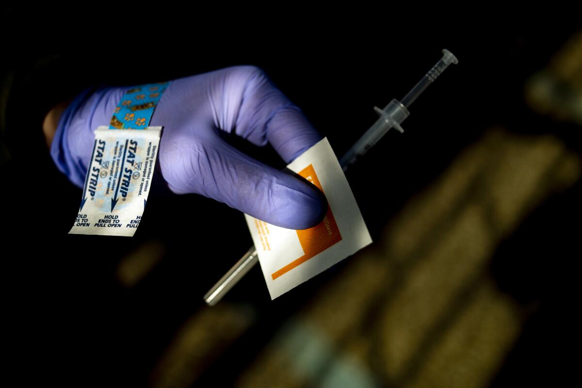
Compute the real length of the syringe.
15.3cm
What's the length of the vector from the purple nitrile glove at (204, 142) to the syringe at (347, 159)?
6.5cm
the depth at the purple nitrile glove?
17.8cm
